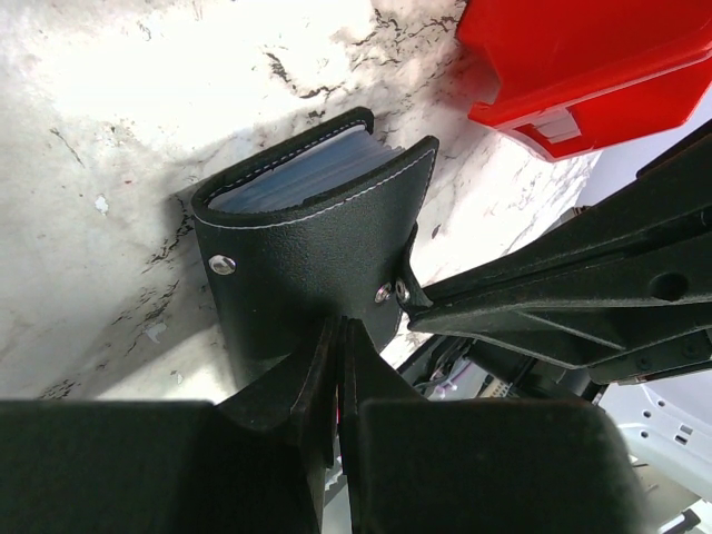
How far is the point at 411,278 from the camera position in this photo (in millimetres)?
157

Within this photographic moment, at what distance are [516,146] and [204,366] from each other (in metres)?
0.240

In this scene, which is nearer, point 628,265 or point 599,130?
point 628,265

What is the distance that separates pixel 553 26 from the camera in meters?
0.137

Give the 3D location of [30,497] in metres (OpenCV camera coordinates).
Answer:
(-0.023, 0.015, 0.030)

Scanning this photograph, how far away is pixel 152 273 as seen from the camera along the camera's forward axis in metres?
0.112

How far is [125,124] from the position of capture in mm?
87

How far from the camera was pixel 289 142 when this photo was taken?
12.1 cm

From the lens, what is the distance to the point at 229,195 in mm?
110

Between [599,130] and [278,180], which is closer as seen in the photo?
[278,180]

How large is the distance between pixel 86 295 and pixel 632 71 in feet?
0.514

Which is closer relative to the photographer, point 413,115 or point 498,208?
point 413,115

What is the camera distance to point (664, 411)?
393 millimetres

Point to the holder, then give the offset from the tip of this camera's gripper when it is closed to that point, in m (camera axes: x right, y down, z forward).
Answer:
(590, 57), offset (0.077, -0.084, -0.018)

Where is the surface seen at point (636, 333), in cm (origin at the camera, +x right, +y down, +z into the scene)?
(10.0, 2.2, 15.6)

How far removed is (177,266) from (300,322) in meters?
0.039

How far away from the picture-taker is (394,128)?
0.535 feet
